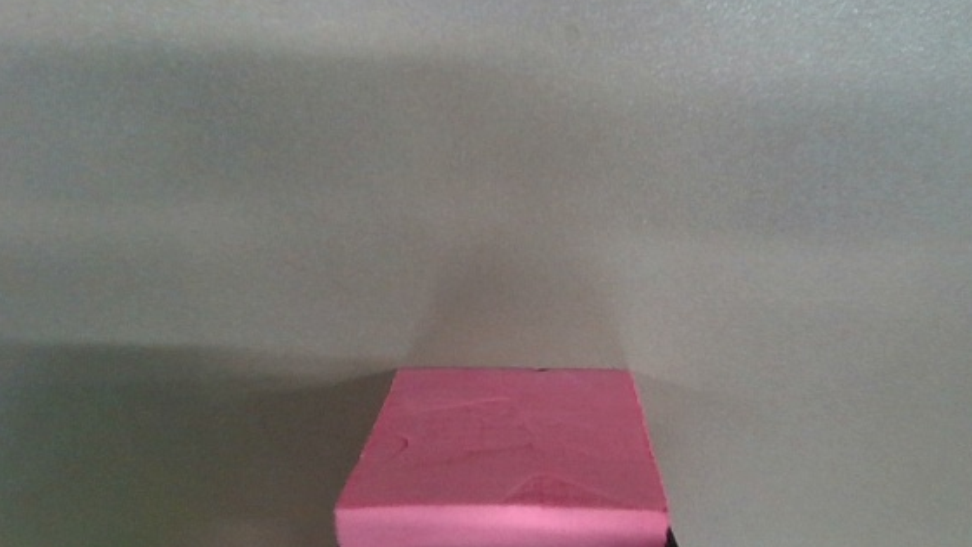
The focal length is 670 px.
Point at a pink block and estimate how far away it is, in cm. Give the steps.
Pixel: (504, 507)
Edges: (339, 538), (663, 538)
Span in the image = 663 - 339 = 324 px
Actual span ~ 5.6 cm
Depth = focal length * actual span / span in the image = 670 * 5.6 / 324 = 11.6 cm
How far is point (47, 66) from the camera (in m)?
0.141
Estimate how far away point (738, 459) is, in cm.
18.0
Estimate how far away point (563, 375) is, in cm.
16.5
